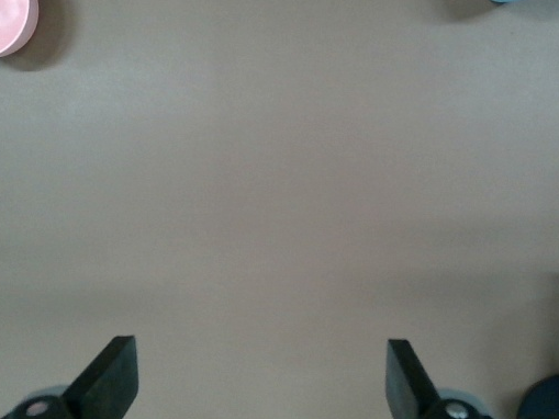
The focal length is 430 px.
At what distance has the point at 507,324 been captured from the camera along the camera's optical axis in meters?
0.583

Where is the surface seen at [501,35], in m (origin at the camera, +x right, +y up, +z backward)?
(0.282, 0.221, -0.520)

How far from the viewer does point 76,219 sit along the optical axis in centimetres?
58.3

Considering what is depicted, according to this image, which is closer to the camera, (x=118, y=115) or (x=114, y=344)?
(x=114, y=344)

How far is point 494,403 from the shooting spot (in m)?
0.604

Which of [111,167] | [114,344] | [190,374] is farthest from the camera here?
[190,374]

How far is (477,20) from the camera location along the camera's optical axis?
20.39 inches

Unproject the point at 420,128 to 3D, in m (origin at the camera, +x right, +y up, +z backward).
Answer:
(0.183, 0.105, -0.544)

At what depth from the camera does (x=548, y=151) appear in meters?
0.542

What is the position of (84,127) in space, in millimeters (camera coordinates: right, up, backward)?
(-257, 108, -561)

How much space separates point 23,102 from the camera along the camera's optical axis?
560mm

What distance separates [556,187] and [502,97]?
0.142m

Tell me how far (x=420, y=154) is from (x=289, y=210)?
0.613 feet

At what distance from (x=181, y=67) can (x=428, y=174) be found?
1.149 ft

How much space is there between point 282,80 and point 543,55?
13.19 inches

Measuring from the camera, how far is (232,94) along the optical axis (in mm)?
544

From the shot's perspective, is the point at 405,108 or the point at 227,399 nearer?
the point at 405,108

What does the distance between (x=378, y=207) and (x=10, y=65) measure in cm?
51.6

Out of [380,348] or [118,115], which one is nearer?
[118,115]

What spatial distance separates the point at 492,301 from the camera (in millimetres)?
579

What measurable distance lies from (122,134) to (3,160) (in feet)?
0.546

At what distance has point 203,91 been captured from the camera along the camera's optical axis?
545 mm

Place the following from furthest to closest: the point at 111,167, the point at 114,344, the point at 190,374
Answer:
the point at 190,374 → the point at 111,167 → the point at 114,344
